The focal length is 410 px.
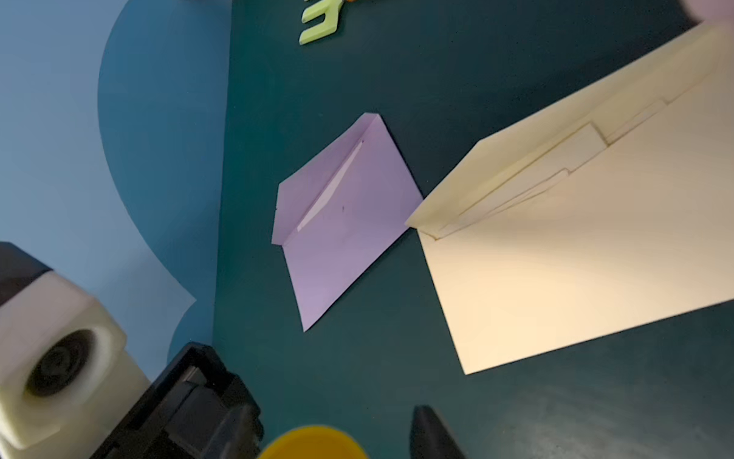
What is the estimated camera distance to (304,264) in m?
0.484

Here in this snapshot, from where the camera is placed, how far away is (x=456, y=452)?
0.258ft

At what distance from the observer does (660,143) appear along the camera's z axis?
0.236 m

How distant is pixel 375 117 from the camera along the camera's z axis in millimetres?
404

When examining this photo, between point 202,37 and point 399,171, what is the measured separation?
52.6 cm

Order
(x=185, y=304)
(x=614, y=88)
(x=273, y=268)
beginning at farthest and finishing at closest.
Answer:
(x=185, y=304), (x=273, y=268), (x=614, y=88)

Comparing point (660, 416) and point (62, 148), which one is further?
point (62, 148)

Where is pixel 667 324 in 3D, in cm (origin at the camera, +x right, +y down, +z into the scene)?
(15.4, 4.5, 23.4)

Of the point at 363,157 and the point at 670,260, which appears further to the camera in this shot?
the point at 363,157

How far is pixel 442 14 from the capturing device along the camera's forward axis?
34.8cm

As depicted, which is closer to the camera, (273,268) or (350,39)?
(350,39)

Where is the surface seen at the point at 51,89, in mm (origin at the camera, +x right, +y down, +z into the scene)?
(-470, -194, 547)

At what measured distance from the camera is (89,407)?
0.132 meters

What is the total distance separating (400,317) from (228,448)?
30.0 centimetres

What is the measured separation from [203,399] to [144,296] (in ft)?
1.849

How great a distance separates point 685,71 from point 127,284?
0.688 m

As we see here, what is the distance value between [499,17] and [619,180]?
143 mm

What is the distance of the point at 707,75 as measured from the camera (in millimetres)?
222

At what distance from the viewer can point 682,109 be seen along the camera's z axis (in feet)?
0.751

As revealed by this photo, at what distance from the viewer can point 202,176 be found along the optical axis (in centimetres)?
68.9

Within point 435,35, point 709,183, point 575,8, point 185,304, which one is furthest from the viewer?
point 185,304

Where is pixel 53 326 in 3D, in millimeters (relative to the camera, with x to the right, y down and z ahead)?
(-90, 26, 109)

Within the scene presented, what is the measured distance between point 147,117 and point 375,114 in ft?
1.443
